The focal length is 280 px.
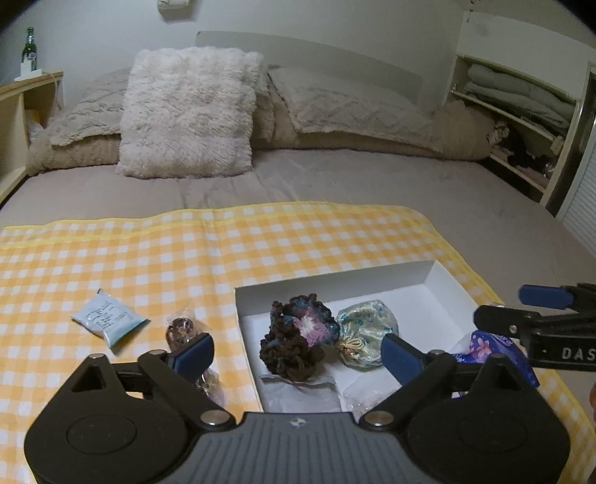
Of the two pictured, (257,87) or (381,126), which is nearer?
(257,87)

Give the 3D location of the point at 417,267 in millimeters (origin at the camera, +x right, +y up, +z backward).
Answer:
(184, 7, -405)

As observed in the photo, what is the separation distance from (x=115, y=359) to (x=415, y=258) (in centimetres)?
51.3

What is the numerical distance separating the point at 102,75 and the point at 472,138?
1.708 metres

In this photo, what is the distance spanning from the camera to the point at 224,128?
0.583 meters

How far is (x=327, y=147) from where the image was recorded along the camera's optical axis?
0.885m

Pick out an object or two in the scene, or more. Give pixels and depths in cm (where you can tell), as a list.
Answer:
- small packet (106, 320): 28.0 cm
- purple tissue pack (495, 348)

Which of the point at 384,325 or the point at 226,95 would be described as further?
the point at 226,95

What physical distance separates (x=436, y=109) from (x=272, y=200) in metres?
1.363

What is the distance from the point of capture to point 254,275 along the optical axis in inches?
15.75

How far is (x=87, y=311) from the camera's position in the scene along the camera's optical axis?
0.281 m

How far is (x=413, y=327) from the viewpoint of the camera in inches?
14.23

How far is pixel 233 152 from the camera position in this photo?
2.021ft

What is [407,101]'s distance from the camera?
1042 mm

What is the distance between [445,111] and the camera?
3.886 feet

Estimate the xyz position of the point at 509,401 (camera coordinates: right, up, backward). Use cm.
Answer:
(5.9, -3.6, -5.4)

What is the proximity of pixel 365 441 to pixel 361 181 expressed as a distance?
745mm

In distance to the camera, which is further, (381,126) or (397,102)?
(397,102)
